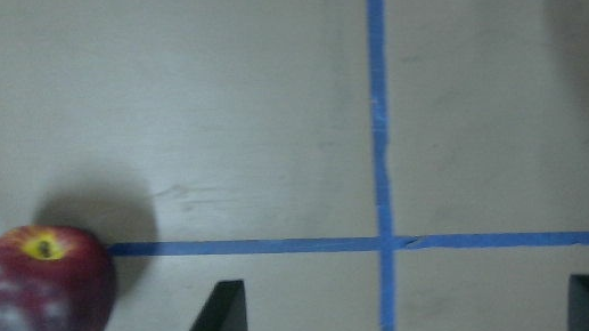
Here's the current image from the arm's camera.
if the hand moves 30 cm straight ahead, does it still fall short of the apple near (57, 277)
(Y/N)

N.

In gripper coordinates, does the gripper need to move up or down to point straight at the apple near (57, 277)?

down

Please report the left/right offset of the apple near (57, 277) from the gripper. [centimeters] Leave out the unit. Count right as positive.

-18.6

